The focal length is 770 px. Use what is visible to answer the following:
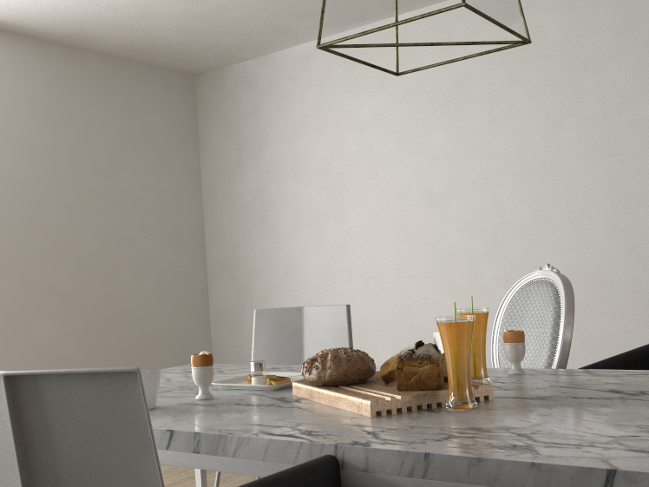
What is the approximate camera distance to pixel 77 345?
180 inches

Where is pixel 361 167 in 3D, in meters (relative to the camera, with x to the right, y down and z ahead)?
(0.23, -0.47, 4.78)

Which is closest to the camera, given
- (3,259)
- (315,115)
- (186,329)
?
(3,259)

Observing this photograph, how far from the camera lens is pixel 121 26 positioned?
445 cm

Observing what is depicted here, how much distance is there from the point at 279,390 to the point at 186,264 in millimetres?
3723

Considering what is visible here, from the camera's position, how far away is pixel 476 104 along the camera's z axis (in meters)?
4.34

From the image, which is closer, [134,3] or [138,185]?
[134,3]

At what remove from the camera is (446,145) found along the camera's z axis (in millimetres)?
4446

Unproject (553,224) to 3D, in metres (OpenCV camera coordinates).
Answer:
(1.21, -0.10, 4.09)

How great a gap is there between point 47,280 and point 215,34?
179 cm

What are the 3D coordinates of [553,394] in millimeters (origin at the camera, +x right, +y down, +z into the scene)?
(434, 286, 1464)

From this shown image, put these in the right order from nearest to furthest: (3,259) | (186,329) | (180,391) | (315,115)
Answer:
(180,391)
(3,259)
(315,115)
(186,329)

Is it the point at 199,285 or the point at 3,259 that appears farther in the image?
the point at 199,285

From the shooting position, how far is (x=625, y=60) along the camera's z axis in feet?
12.7

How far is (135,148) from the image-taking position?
5.08 m

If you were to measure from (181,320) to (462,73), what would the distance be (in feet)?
8.14

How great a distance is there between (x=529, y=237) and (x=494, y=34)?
1.13 metres

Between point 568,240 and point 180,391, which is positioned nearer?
point 180,391

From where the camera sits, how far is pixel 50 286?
176 inches

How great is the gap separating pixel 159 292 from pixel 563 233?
2.62m

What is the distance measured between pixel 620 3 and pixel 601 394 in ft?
9.93

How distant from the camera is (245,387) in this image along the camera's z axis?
179 cm

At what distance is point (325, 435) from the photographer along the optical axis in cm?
121
